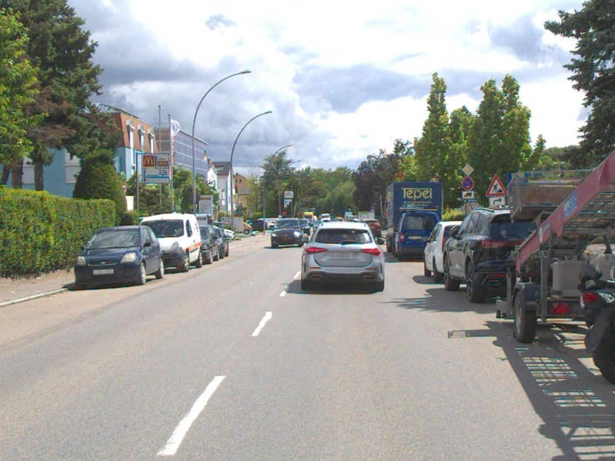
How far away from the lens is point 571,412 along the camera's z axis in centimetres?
712

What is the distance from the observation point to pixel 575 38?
19715mm

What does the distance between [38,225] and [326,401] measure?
1918 centimetres

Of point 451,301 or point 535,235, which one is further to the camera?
point 451,301

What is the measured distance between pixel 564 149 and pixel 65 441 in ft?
53.7

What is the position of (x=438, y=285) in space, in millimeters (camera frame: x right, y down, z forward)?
(3038, 1217, 20669)

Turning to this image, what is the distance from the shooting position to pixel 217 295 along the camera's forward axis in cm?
1842

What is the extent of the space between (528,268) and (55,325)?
23.8ft

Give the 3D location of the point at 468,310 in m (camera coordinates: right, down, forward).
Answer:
(2.75, 1.30, 15.21)

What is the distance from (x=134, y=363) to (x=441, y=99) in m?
51.8

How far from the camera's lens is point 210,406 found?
7.50 m

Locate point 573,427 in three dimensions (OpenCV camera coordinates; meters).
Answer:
(1.97, 1.39, 6.57)

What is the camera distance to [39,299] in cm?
1946

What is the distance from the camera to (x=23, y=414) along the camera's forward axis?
24.1ft

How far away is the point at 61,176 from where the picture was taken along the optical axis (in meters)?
79.7

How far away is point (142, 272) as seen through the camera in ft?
73.7

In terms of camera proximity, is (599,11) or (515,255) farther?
(599,11)

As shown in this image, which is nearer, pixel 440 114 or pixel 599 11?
pixel 599 11

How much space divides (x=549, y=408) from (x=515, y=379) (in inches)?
51.5

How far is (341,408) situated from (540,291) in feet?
20.1

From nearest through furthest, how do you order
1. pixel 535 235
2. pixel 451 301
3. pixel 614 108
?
1. pixel 535 235
2. pixel 451 301
3. pixel 614 108

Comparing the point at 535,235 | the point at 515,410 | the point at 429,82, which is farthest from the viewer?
the point at 429,82

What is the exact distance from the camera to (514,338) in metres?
11.5
